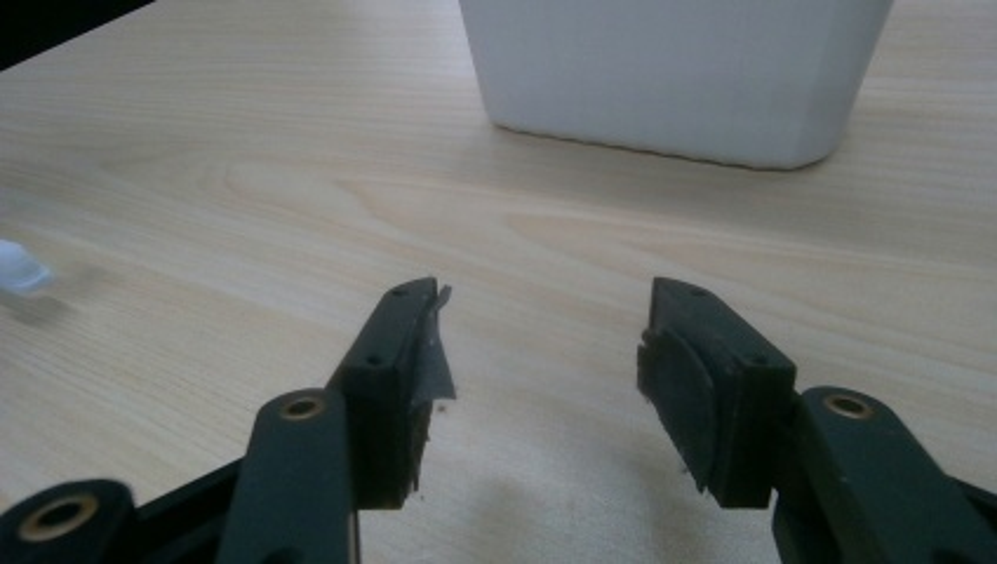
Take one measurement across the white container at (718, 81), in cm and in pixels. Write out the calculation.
True span ≈ 13.6 cm
Opposite edges: (480, 84), (859, 84)
Span in pixels = 859 - 480 = 379 px
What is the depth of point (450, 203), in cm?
20.3
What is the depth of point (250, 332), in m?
0.173
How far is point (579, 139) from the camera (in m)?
0.214
